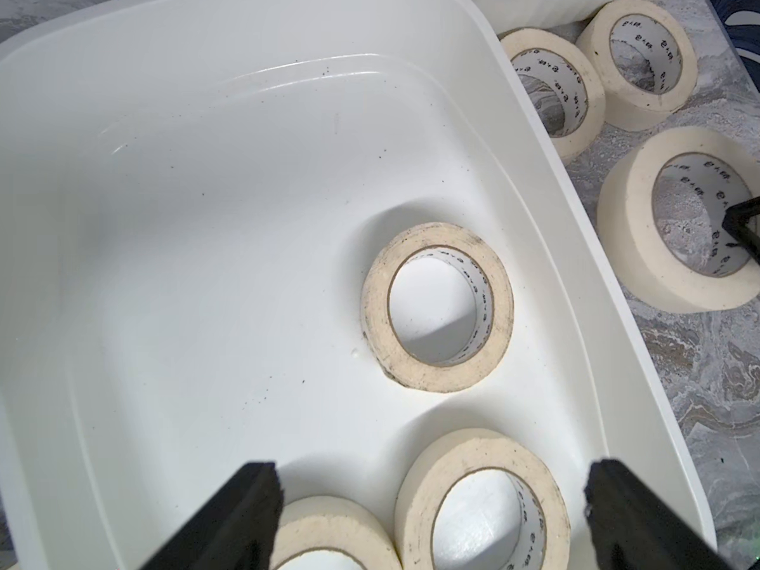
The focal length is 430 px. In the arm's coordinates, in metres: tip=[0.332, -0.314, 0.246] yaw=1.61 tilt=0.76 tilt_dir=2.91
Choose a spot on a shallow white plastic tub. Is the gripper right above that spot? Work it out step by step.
Shallow white plastic tub: at (191, 150)
Going straight down, the gripper lands at: (356, 406)
Gap right in the picture ≈ -0.129 m
Gap up in the picture ≈ 0.173 m
Picture right, in the arm's axes = (cos(yaw), sin(yaw)) = (cos(1.61), sin(1.61)) = (-0.039, 0.999)
Picture up, in the arm's axes = (-sin(yaw), cos(yaw)) = (-0.999, -0.039)
Move = gap right × picture right + gap up × picture up = -0.129 × (-0.039, 0.999) + 0.173 × (-0.999, -0.039) = (-0.168, -0.136) m
Target = tip + move = (0.332, -0.314) + (-0.168, -0.136) = (0.164, -0.450) m
Length of the move = √((-0.168)² + (-0.136)²) = 0.216 m
Lined up (within 0.02 m)? 0.216 ≥ 0.02, so no
